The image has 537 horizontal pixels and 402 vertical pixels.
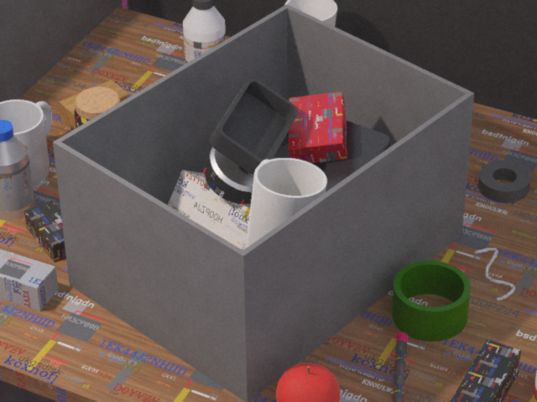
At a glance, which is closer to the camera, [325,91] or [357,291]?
[357,291]

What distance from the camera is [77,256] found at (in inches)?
76.31

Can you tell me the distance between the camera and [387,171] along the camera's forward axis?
6.041ft

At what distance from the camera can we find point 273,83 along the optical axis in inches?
83.42

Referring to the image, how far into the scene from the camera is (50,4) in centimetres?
230.7

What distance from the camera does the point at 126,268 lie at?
1.87 meters

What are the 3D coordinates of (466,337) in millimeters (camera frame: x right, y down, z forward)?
(235, 161, 1909)

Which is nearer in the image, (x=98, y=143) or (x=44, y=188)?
(x=98, y=143)

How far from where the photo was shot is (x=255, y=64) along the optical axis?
2.07m

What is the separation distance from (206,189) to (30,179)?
0.26 metres

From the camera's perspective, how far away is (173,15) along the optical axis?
252.7cm

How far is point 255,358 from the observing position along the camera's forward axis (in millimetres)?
1798

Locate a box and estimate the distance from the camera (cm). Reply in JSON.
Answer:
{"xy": [319, 128], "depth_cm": 196.5}

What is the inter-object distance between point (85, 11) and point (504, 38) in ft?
2.04

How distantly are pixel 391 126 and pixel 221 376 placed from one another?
0.41 metres

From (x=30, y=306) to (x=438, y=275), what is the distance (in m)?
0.49

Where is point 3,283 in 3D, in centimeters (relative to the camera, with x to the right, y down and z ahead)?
(-31.9, 10.0, 194.8)

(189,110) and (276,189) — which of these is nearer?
(276,189)
